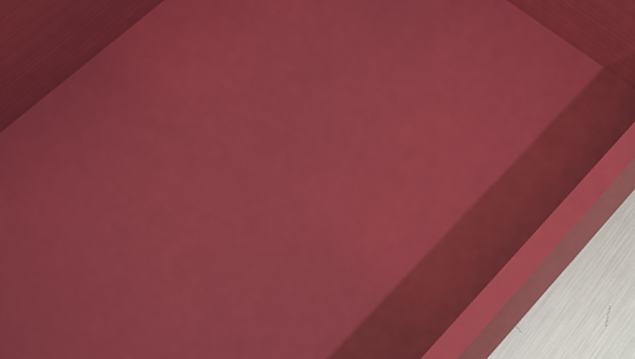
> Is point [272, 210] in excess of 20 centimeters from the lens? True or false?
true
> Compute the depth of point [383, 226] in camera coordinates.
33.4 centimeters
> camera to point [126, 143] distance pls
34.7 centimeters
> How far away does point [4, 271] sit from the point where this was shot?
32.5 centimeters
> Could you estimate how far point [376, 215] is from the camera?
33.6 centimeters
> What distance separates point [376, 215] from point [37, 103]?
12.4 centimeters
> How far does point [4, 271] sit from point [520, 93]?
18.4 centimeters
